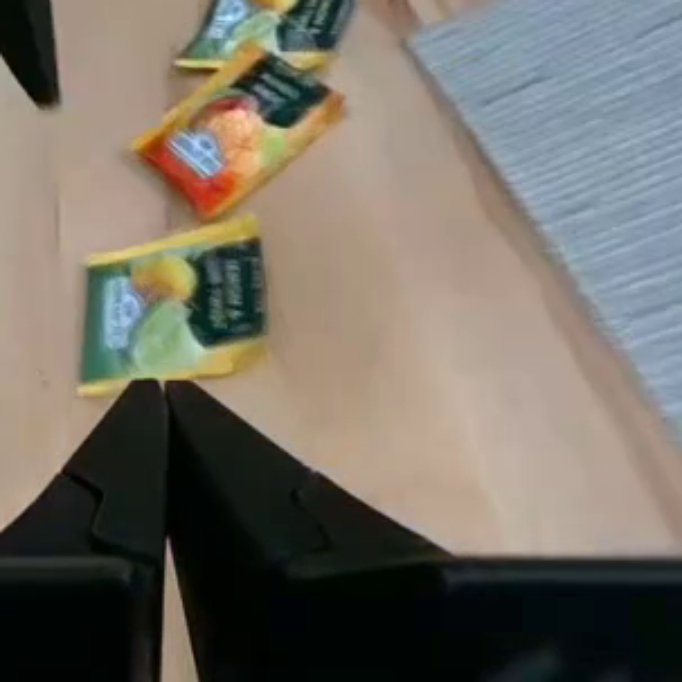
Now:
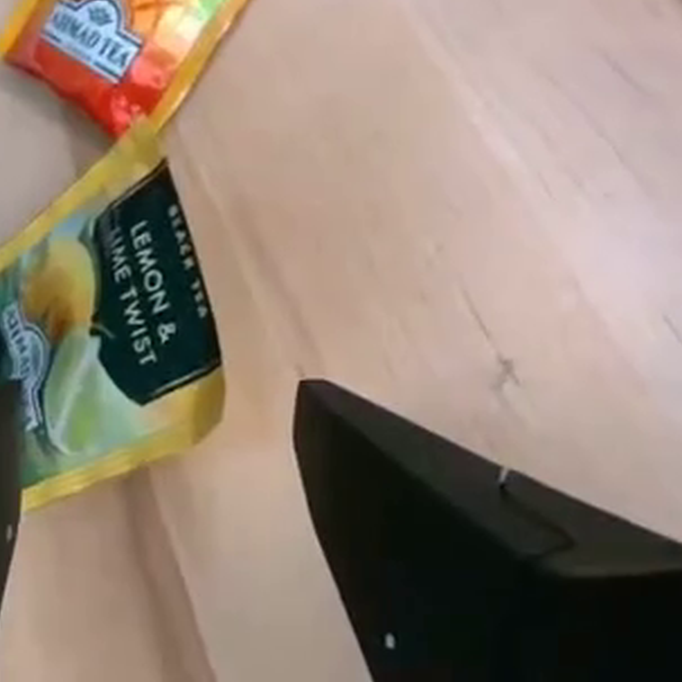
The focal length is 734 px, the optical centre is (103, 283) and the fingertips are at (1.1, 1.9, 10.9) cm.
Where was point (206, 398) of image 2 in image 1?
[248, 353]
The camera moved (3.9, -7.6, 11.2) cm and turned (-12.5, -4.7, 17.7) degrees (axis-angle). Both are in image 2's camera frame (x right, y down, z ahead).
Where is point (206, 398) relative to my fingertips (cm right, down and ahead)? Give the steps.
Match in image 1: (248, 353)
Lens distortion: small
Without the rotation = (248, 353) rotated by (12.5, 4.7, -17.7) degrees = (303, 136)
Parallax in y = 136 - 398 = -262 px
Pixels from centre = 136 - 283 = -147 px
Depth = (focal length * move down - pixels from centre * move ahead) / parallax = (734 * (-7.6) - (-147) * 11.2) / (-262) = (-5578.4 - (-1646.4)) / (-262) = -3932 / (-262) = 15.0 cm
Right of the camera = (x - centre x) * depth / focal length = (206 - 103) * 15.0 / 734 = 2.1 cm
Down from the camera = (y - centre y) * depth / focal length = (398 - 283) * 15.0 / 734 = 2.4 cm
Offset = (right, down, depth) - fingertips = (2.1, 2.4, 15.0) - (1.1, 1.9, 10.9) = (1.0, 0.5, 4.1) cm
Between the fingers? no
